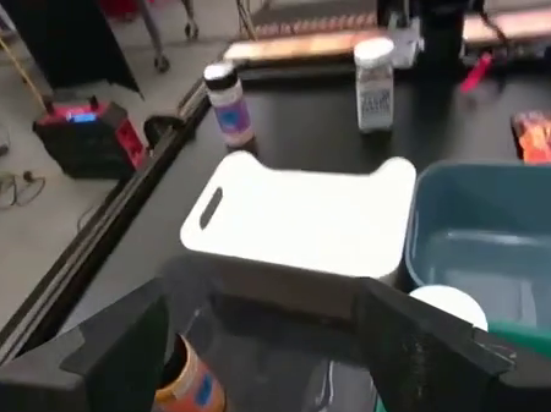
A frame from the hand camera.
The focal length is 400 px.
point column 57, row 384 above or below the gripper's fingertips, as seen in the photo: below
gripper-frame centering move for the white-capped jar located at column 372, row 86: right by 6.5 inches; up by 1.9 inches
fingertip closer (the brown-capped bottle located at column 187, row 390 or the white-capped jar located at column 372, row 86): brown-capped bottle
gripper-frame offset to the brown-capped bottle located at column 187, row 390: left by 1.5 inches; down by 6.0 inches; forward by 5.0 inches
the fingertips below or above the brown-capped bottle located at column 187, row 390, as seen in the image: above
